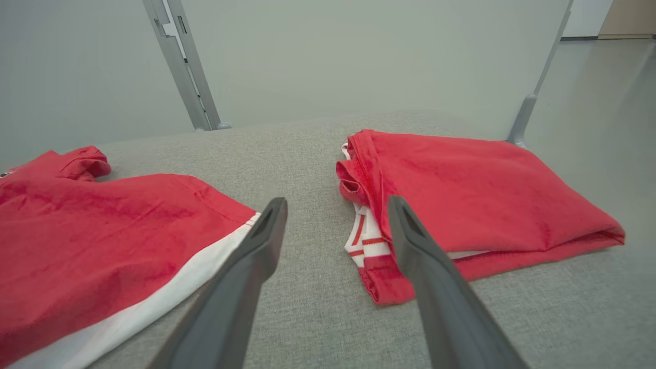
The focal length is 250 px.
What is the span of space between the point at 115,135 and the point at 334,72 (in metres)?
0.618

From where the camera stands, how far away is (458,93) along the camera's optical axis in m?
0.726

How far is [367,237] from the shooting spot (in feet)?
0.579

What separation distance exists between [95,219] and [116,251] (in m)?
0.038

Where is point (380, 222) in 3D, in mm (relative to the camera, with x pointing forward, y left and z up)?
(175, -37, -26)

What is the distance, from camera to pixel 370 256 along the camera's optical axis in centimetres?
17.1

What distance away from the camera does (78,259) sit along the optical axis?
6.77 inches

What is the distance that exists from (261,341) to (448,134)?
12.80 inches

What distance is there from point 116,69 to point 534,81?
3.672ft

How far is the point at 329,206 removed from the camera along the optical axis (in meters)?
0.232

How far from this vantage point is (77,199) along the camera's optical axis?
0.642 ft

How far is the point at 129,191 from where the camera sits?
20.9 centimetres

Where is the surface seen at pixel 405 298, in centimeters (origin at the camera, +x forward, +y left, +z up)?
(16.3, -5.0, -7.3)

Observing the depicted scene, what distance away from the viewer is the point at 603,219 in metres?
0.180

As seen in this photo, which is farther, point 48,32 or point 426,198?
point 48,32

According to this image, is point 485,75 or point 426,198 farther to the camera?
point 485,75

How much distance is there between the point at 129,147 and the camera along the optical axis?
359 mm

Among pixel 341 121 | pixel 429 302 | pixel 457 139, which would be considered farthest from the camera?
pixel 341 121

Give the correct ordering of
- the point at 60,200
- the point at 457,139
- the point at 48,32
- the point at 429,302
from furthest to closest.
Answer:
the point at 48,32, the point at 457,139, the point at 60,200, the point at 429,302

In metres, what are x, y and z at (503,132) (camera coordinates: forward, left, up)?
(0.831, -0.584, 0.171)

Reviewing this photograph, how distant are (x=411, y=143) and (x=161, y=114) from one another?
0.681m

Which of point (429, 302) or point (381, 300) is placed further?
point (381, 300)

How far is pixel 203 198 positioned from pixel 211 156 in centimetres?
10.3
